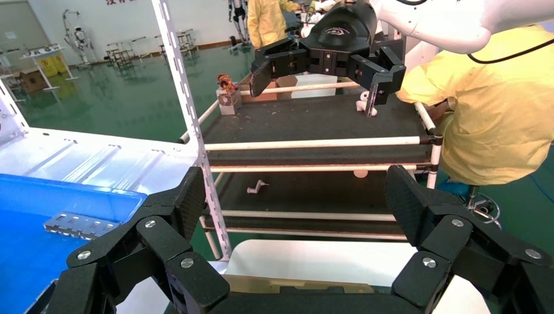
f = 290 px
[request] Let me know the depth of the point at 29,211. (Unit: inches) Number only.
[reply] 19.8
[request] In this picture, how far from the camera is the point at 251,132 in inches? Number only.
[reply] 62.3
[request] Now find how far the point at 251,132 is from the point at 85,282. (Unit: inches) Number only.
[reply] 59.7
[request] does the point at 448,146 exceed 80 in in distance from the camera
[reply] no
[request] what is distance between the point at 448,146 and the point at 529,125
(Unit: inches) Number only.
[reply] 11.8
